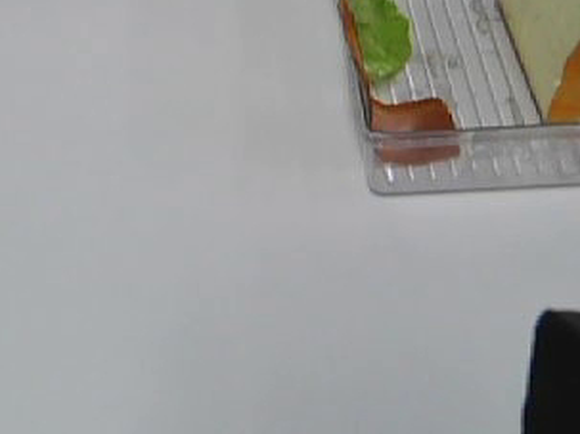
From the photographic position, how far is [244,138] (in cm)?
51.3

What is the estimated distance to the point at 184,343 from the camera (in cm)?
43.6

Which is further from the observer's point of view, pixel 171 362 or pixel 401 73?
pixel 401 73

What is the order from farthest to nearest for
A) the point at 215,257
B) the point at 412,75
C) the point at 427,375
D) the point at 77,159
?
the point at 412,75 > the point at 77,159 > the point at 215,257 > the point at 427,375

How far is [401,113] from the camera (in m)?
0.520

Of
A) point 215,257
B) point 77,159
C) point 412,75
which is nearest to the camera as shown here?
point 215,257

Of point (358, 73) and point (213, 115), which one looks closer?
point (358, 73)

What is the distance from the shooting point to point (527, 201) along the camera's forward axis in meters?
0.491

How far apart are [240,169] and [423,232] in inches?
3.95

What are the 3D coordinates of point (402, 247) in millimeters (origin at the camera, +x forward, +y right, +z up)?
(472, 55, -15)

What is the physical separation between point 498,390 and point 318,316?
84 millimetres

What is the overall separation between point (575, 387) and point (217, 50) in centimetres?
46.6

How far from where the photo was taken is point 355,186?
0.494 meters

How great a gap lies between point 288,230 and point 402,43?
0.458 feet

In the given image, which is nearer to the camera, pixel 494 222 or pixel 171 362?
pixel 171 362

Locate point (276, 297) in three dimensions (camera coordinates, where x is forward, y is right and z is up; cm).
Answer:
(45.2, -0.7, -3.8)

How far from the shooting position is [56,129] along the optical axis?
515 mm

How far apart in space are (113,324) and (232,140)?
12.7 centimetres

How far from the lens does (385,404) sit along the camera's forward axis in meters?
0.420

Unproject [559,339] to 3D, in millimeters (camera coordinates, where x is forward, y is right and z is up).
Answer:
(115, 31, -14)

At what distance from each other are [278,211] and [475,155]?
101 mm

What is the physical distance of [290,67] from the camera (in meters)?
0.548

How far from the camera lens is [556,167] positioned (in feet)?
1.590
